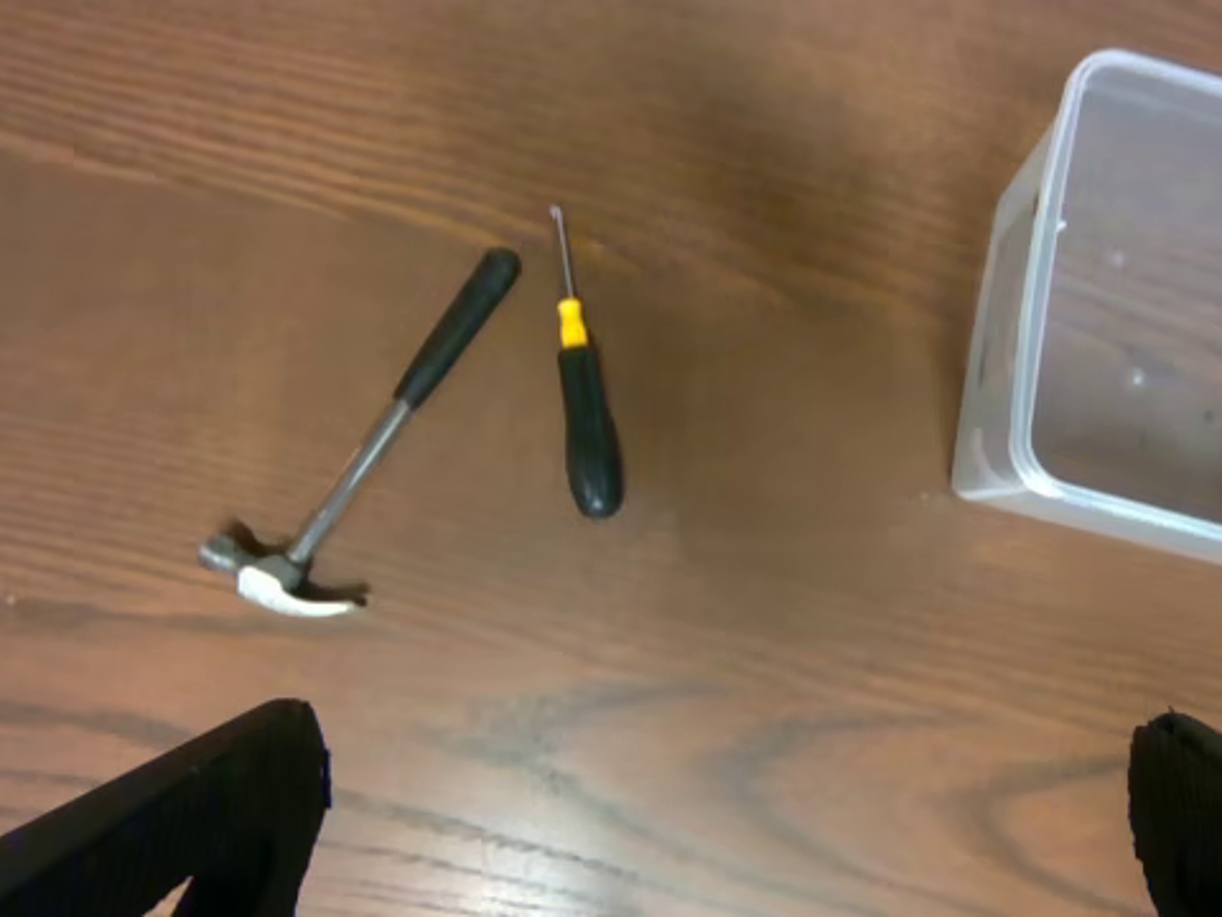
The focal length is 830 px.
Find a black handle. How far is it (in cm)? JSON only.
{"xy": [497, 271], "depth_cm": 37.6}
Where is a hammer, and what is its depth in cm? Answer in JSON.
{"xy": [271, 571], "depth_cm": 33.7}
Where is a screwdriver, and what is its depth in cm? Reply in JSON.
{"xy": [591, 436], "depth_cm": 36.2}
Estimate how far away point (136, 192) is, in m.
0.372
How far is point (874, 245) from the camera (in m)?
0.408
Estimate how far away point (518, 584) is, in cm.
36.0
